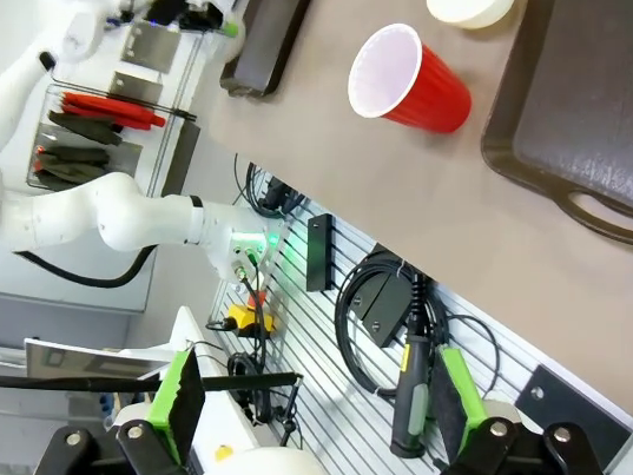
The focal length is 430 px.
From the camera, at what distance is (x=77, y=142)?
3442 mm

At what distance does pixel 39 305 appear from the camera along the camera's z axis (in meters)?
3.869

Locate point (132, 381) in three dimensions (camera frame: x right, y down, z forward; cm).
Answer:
(-25.8, 20.3, 54.2)

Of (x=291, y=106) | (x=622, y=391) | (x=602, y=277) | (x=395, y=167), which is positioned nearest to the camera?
(x=622, y=391)

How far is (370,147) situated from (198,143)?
3.596m

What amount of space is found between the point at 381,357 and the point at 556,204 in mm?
437

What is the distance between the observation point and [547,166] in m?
0.345

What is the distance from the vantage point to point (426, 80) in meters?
0.361

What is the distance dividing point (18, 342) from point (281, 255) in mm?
4488

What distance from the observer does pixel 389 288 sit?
65.9 centimetres

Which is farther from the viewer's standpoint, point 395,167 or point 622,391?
point 395,167

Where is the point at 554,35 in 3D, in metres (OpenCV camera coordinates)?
(0.234, -0.196, 0.341)

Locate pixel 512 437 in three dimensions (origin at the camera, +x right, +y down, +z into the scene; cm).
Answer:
(4.7, 4.8, 8.8)

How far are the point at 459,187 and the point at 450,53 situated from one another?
0.166 m

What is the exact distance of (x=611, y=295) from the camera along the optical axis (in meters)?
0.284

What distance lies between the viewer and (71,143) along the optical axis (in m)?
3.417

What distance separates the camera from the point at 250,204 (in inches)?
39.58

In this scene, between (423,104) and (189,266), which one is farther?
(189,266)

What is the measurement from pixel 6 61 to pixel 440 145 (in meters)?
3.910

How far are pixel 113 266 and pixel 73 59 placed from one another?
13.019ft

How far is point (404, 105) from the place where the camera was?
371 mm

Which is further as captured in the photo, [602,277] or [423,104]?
[423,104]

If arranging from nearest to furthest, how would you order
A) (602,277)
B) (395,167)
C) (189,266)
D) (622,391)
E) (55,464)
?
(55,464) < (622,391) < (602,277) < (395,167) < (189,266)
